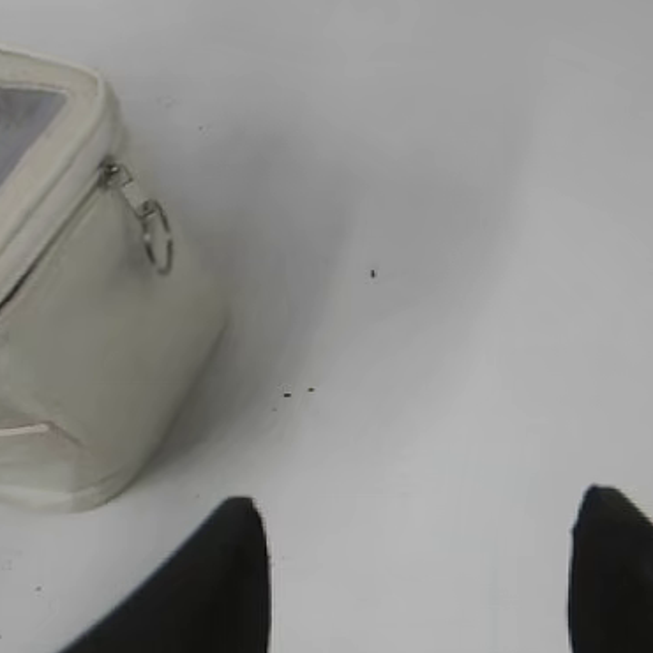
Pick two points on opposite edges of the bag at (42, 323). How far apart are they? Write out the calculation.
Physical span ≈ 18.6 cm
Edges: (42, 59), (42, 510)
Apparent span = 510 − 59 = 451 px
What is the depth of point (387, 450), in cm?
36.6
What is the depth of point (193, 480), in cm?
37.5
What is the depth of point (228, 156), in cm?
44.7
